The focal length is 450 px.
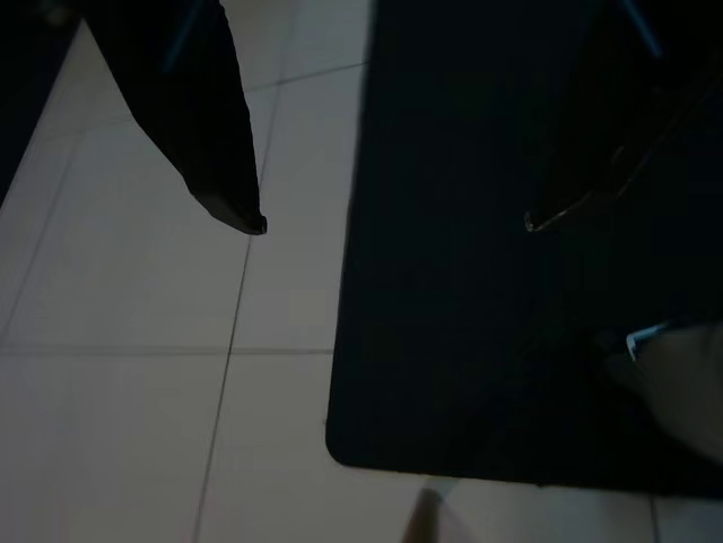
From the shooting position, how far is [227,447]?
672 mm

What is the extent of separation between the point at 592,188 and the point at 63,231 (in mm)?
1114

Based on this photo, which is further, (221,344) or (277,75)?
(277,75)

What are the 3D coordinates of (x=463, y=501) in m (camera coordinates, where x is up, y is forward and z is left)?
(-0.262, 0.536, -0.119)

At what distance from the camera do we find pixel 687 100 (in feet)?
0.209

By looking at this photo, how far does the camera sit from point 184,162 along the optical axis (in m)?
0.078

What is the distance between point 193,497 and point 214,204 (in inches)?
27.51

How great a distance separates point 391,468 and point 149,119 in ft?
1.866

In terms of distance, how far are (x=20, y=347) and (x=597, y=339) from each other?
1.007 meters

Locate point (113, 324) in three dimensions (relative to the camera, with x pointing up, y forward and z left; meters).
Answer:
(-0.082, 0.835, 0.458)

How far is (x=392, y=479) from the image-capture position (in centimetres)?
56.6

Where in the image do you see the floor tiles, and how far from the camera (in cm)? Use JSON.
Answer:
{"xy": [136, 339], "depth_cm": 80.9}

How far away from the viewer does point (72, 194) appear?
0.996 m

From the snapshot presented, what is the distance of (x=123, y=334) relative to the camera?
2.693 feet

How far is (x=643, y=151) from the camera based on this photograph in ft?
0.235

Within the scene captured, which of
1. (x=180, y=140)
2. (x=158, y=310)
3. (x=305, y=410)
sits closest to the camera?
(x=180, y=140)

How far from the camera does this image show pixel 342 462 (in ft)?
1.955

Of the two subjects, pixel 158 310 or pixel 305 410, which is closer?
pixel 305 410
